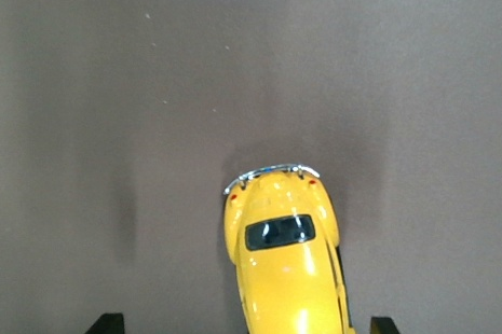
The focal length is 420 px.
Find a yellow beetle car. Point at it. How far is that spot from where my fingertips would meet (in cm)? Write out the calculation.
Where the fingertips would meet: at (251, 325), depth: about 16.4 cm
Yellow beetle car: at (280, 221), depth: about 15.0 cm
Forward = object depth - fingertip depth = 15.0 - 16.4 = -1.4 cm
Right of the fingertips: about 1.1 cm
Down from the fingertips: about -4.3 cm
Total distance = sqrt(forward^2 + right^2 + down^2) = sqrt((-1.4)^2 + 1.1^2 + (-4.3)^2) = 4.7 cm
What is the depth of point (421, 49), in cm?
17.1
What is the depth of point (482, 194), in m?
0.18
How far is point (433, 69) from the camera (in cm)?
17.2
